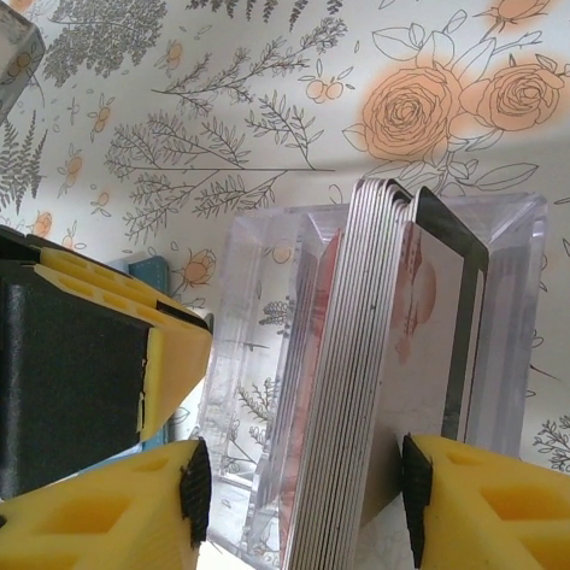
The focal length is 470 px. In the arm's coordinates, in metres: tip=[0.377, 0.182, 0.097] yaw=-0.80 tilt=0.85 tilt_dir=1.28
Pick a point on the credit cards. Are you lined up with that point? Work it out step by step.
Credit cards: at (381, 353)
Spot straight below the gripper: (305, 459)
Gap right in the picture ≈ 0.017 m
Gap up in the picture ≈ 0.020 m
Picture right, in the arm's axes = (cos(yaw), sin(yaw)) = (cos(-0.80), sin(-0.80)) = (0.697, -0.717)
Picture up, in the arm's axes = (-sin(yaw), cos(yaw)) = (0.717, 0.697)
Move = gap right × picture right + gap up × picture up = 0.017 × (0.697, -0.717) + 0.020 × (0.717, 0.697) = (0.026, 0.002) m
Target = tip + move = (0.377, 0.182) + (0.026, 0.002) = (0.403, 0.184) m
Length of the move = √(0.026² + 0.002²) = 0.026 m
Lined up (within 0.02 m)? 0.026 ≥ 0.02, so no
